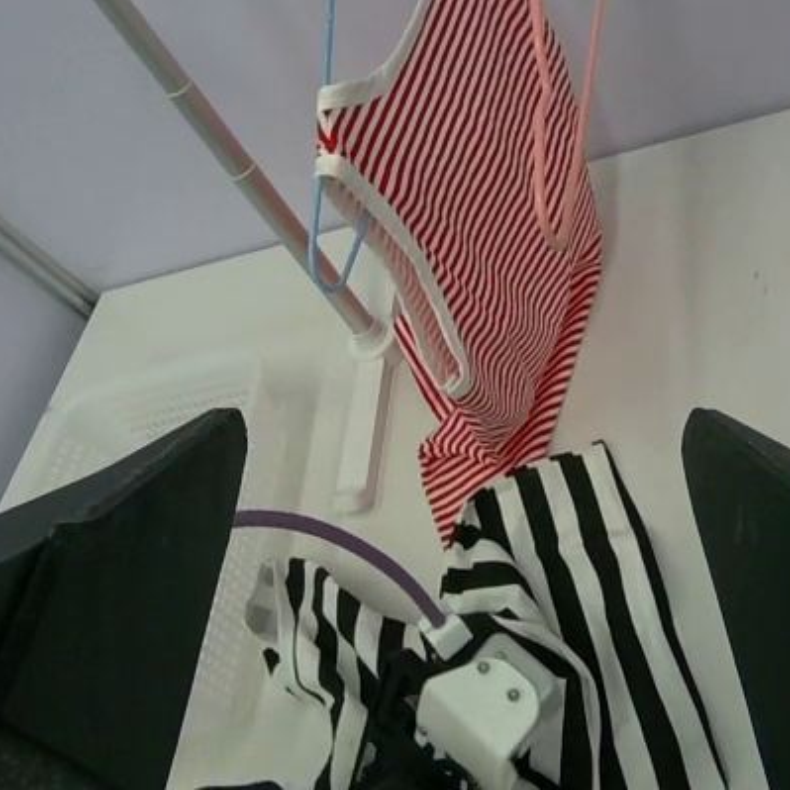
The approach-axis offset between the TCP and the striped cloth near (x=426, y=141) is thirty centimetres.
